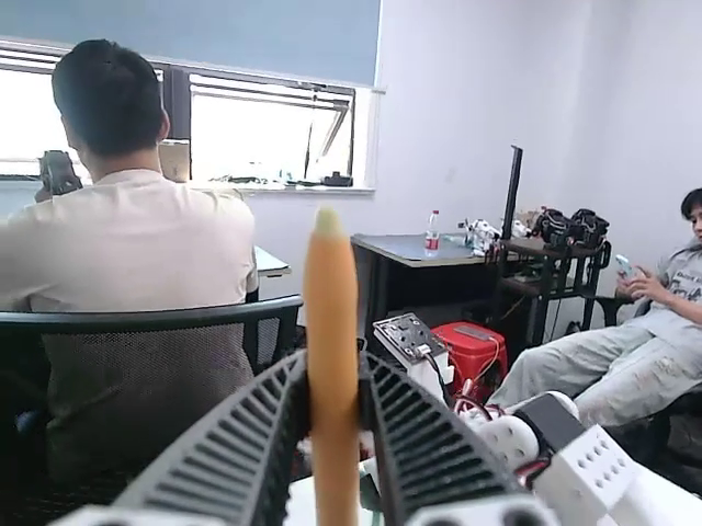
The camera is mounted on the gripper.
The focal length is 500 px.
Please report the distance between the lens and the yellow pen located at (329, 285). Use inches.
4.5
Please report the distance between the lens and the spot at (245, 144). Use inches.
102.8
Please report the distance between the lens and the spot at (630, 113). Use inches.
116.8
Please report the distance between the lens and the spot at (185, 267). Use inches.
34.2
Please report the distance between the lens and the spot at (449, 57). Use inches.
116.2
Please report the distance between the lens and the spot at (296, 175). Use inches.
109.5
